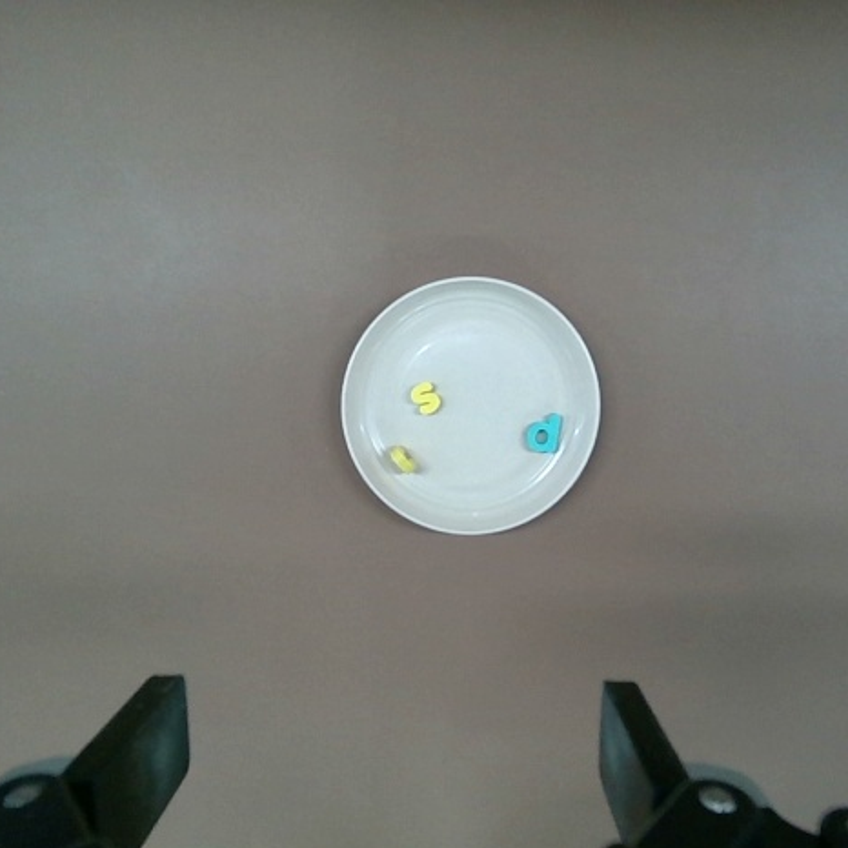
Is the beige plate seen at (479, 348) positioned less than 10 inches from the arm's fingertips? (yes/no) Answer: No
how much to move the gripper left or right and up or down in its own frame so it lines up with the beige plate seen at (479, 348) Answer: Right 1.6 inches / up 3.4 inches
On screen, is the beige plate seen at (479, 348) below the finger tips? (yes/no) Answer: No
